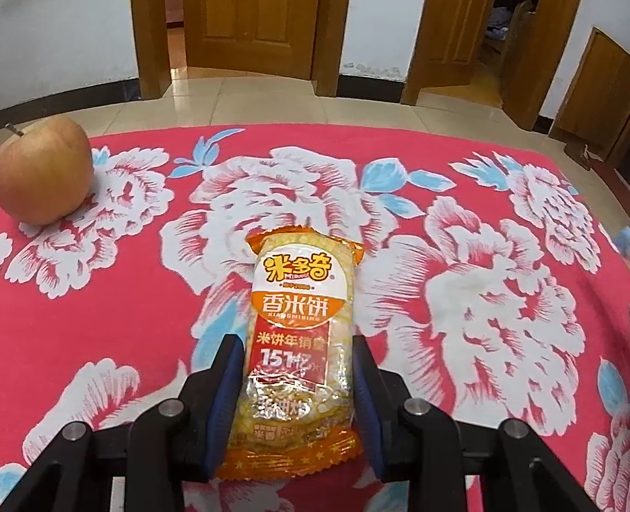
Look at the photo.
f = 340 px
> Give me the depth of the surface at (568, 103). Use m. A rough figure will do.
1.58
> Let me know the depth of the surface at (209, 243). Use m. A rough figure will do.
0.17
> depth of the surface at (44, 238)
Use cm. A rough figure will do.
16
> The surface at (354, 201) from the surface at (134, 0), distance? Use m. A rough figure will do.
1.59
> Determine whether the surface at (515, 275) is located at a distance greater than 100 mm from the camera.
yes
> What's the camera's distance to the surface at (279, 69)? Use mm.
1657
